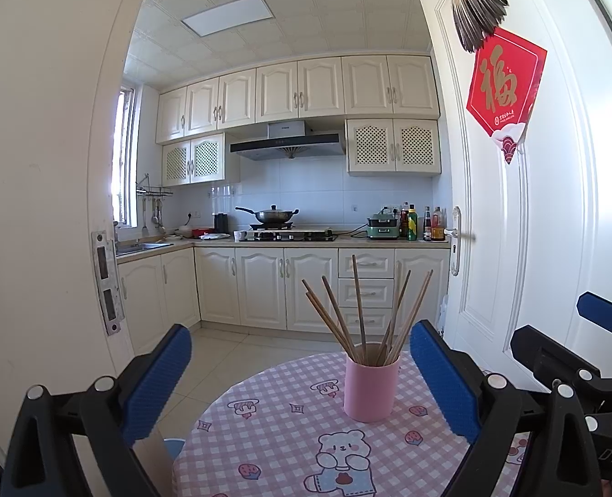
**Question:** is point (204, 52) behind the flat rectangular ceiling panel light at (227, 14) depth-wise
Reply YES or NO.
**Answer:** YES

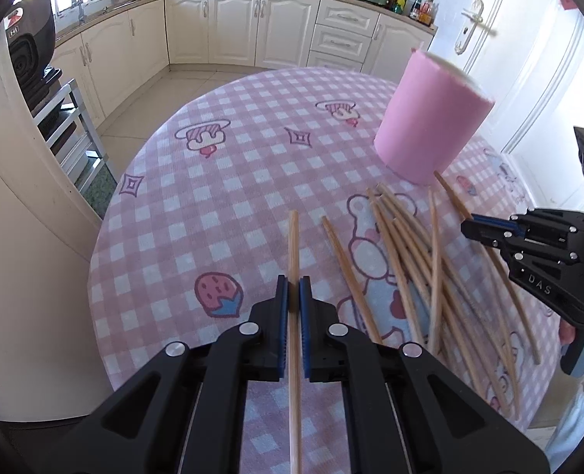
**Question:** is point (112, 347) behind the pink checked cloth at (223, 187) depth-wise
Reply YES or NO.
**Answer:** NO

